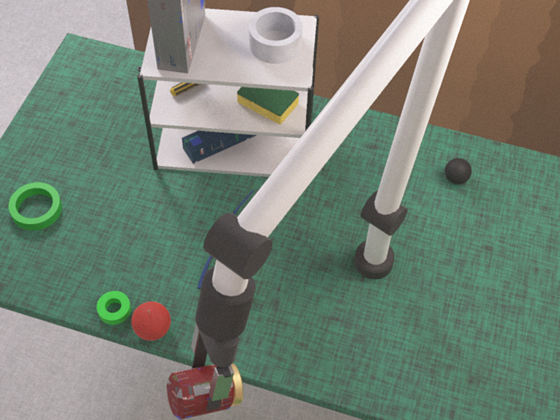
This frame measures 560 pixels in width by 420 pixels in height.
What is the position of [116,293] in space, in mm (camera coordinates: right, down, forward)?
(-316, 162, 1680)

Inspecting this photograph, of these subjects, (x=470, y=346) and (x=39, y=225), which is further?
(x=39, y=225)

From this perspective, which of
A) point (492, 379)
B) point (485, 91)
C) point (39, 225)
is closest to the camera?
point (492, 379)

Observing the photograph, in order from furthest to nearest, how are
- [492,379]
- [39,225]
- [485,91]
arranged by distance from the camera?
[485,91] > [39,225] > [492,379]

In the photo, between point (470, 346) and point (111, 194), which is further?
point (111, 194)

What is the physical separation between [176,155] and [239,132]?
199mm

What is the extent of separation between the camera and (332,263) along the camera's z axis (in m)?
1.747

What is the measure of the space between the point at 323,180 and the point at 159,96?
388 millimetres

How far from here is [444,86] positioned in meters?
2.298

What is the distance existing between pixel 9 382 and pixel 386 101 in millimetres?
1357

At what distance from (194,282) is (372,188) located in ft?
1.419

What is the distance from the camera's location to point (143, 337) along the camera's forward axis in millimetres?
1614

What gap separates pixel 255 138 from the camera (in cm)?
190.7

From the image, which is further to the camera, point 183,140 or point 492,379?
point 183,140

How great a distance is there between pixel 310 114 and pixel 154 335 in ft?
1.681

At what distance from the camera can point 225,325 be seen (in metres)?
1.143

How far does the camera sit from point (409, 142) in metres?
1.427

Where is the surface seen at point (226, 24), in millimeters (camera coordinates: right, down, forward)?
(-105, -365, 1704)

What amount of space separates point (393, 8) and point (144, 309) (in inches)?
39.75

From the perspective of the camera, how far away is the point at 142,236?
5.825ft

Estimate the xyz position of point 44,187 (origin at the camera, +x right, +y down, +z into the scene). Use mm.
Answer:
(-491, -46, 1809)

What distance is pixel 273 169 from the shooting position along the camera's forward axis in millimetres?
1862

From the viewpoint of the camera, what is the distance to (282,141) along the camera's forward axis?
190.4 cm
